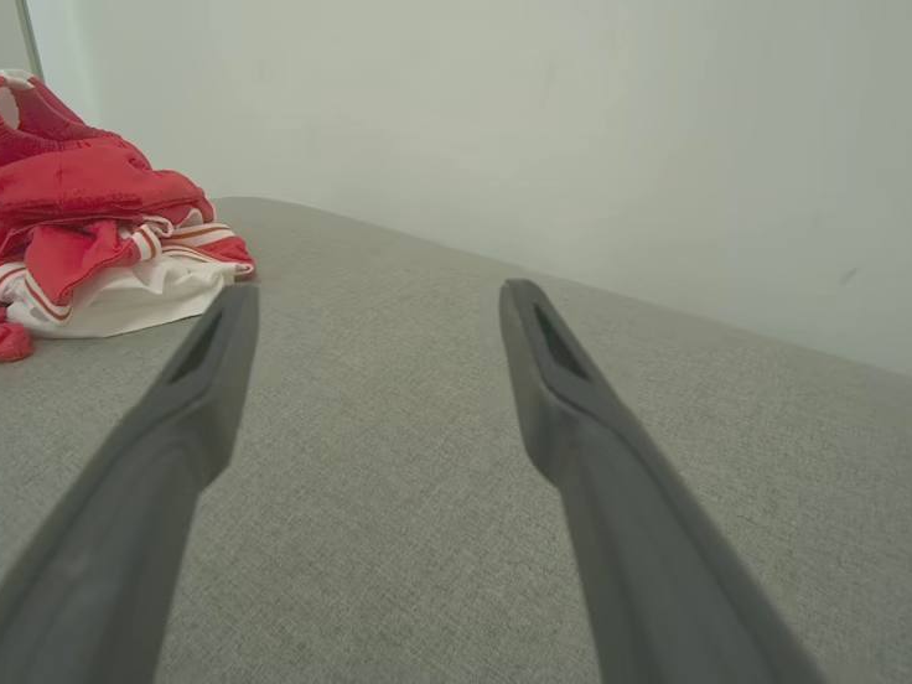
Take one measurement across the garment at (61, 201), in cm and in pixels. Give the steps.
True size ≈ 17.3 cm
Edge pixels: (30, 76), (95, 337)
Size in the image = √((95 − 30)² + (337 − 76)²) = 269 px
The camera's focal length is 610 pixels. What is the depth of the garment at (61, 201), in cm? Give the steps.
Depth = focal length × true size ÷ size in the image = 610 × 17.3 ÷ 269 = 39.2 cm
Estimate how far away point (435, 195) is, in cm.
70.7
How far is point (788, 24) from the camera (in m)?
0.450
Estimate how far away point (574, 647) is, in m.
0.202
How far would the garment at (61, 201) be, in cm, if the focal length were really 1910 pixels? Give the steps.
Depth = focal length × true size ÷ size in the image = 1910 × 17.3 ÷ 269 = 122.8 cm
